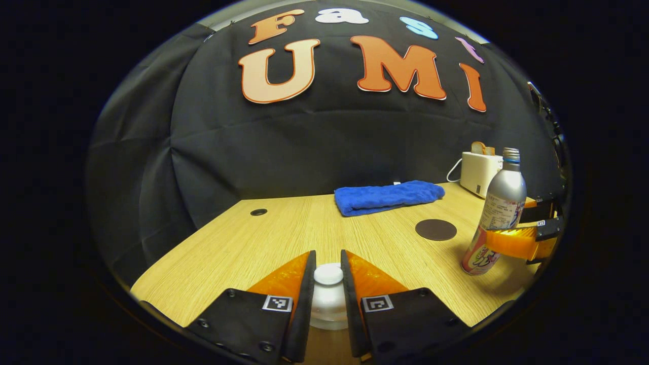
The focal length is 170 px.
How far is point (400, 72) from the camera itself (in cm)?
38.2

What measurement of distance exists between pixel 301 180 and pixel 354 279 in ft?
1.64

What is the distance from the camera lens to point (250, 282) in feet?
0.61

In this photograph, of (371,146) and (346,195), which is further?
(371,146)

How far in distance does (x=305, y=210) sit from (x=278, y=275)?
377 mm

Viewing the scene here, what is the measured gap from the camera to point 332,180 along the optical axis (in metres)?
0.57

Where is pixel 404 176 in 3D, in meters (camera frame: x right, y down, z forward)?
(0.300, -0.042, 0.557)

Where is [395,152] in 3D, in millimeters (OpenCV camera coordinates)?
(249, -135, 523)

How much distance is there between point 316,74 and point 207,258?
0.66 metres

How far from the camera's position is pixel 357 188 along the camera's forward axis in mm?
516

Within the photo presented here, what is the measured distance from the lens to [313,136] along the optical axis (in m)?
0.51

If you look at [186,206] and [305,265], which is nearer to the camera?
[305,265]

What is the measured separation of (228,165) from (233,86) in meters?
0.36

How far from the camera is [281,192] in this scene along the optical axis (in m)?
0.59

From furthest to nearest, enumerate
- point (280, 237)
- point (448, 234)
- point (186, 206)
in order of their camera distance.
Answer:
point (186, 206)
point (280, 237)
point (448, 234)

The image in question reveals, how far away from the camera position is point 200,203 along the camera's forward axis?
0.54 m

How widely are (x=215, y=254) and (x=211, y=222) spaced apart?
0.20 metres

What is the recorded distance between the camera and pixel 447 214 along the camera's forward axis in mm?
315

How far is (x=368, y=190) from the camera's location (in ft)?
1.57

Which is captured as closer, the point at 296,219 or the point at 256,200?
the point at 296,219

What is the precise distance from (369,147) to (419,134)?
19.8 cm

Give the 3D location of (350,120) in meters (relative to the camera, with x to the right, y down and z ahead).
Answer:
(0.084, -0.243, 0.489)

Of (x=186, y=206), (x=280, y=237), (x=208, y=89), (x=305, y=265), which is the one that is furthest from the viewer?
(x=186, y=206)
